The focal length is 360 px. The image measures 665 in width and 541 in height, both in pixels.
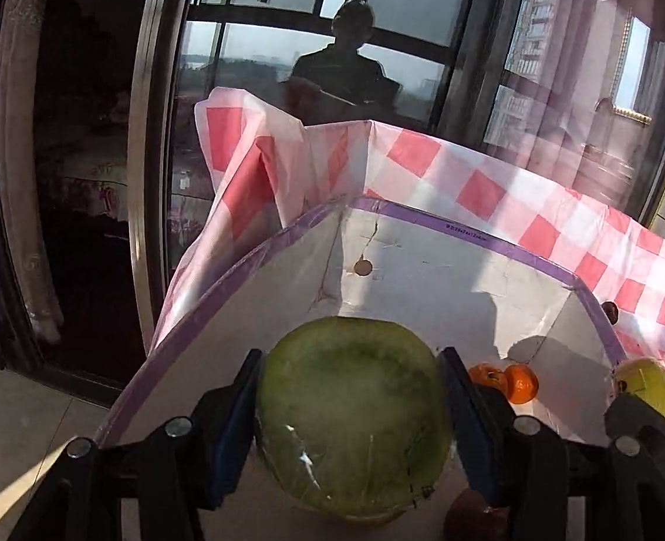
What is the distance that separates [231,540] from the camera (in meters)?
0.163

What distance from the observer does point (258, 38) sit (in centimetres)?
51.9

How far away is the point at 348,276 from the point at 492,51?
0.414 metres

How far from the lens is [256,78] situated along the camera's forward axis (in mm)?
556

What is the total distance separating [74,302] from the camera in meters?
1.167

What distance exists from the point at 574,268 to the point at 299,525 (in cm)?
51.3

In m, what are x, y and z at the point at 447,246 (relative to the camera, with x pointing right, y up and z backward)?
(0.108, 0.023, -0.328)

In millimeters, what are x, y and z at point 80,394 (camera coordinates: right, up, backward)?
(-852, -413, -951)

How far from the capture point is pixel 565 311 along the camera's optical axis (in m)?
0.290

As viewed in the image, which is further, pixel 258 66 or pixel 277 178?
pixel 258 66

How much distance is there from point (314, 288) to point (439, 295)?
0.123 metres

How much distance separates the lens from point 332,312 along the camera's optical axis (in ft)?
1.180

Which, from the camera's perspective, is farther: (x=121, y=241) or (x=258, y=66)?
(x=121, y=241)

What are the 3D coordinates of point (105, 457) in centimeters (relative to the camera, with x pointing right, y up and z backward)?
(-5.6, -4.5, -6.7)

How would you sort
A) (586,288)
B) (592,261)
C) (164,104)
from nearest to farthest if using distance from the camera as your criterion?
1. (586,288)
2. (592,261)
3. (164,104)

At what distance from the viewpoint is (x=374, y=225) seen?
33.4 centimetres

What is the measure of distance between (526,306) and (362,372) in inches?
11.39

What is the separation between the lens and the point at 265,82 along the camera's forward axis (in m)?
0.561

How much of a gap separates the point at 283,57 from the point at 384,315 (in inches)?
18.27

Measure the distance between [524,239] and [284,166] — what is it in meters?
0.394

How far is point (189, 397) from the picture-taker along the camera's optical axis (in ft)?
0.547

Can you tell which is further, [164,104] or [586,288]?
[164,104]

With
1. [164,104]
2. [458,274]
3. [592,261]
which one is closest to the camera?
[458,274]
